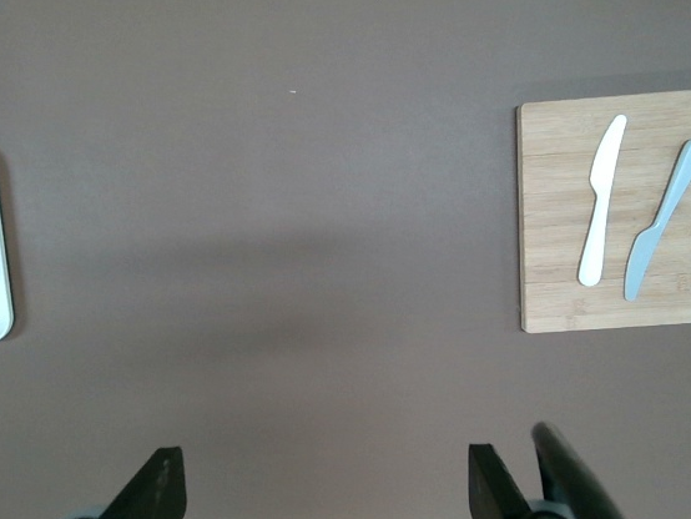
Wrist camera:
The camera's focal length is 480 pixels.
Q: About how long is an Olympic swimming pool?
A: An Olympic swimming pool is 50 metres long.
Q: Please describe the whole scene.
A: The camera looks down at a plain grey surface with a light wooden board at the right edge, on which lie a white knife and a light blue knife. Part of a pale object shows at the left edge. Dark gripper parts are visible along the bottom.
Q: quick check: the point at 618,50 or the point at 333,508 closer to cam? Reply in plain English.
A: That would be the point at 618,50.
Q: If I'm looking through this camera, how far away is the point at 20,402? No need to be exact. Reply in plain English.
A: Its depth is about 56 centimeters.
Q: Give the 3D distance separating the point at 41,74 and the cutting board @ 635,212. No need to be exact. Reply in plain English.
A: My estimate is 63 centimeters.
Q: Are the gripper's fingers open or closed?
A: The gripper's fingers are apart, so it looks open.
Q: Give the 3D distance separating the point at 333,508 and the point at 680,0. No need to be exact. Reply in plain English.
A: 65 centimeters
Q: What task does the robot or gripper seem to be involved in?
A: It seems to be a tabletop task of handling or arranging knives, though nothing is being gripped in view.
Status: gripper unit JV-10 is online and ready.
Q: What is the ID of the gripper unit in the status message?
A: The gripper unit's ID is JV-10.
